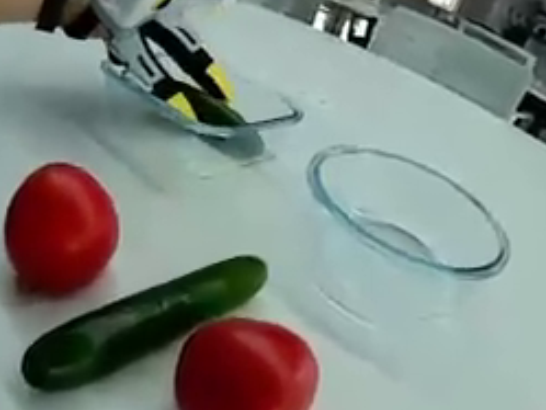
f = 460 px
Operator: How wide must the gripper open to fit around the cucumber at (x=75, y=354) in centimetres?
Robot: 3.1 centimetres.
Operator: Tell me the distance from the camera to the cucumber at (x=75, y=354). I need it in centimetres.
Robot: 19.2 centimetres.
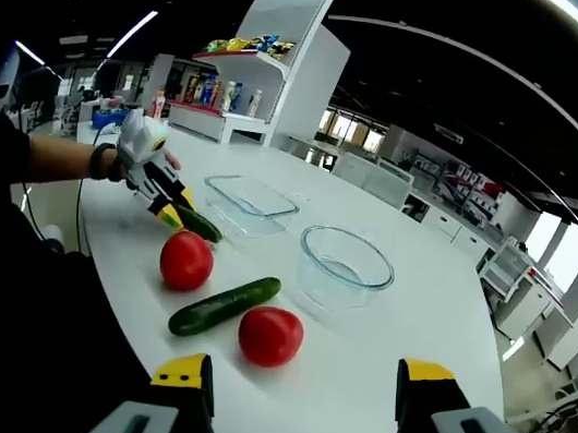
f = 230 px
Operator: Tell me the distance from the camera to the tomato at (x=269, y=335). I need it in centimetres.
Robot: 20.5 centimetres.
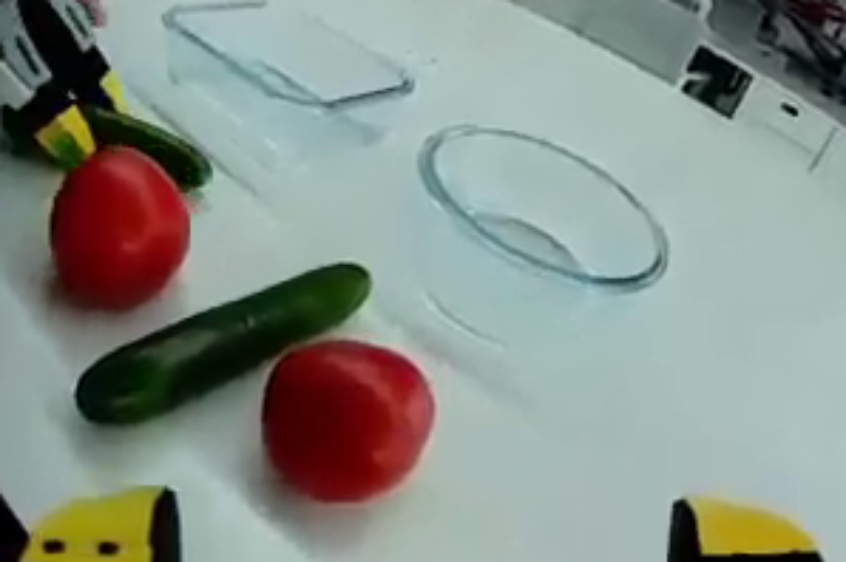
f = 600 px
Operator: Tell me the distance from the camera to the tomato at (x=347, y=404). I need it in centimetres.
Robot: 20.4 centimetres.
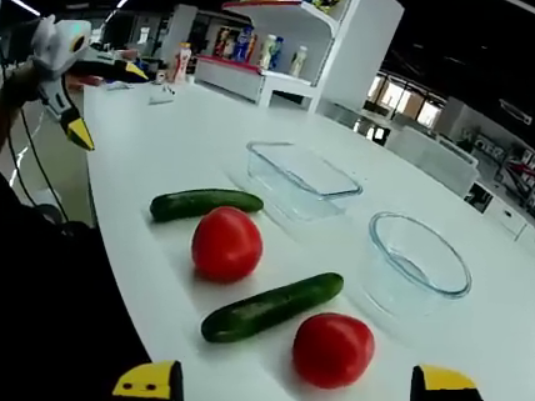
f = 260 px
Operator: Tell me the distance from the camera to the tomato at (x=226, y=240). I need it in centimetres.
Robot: 23.1 centimetres.
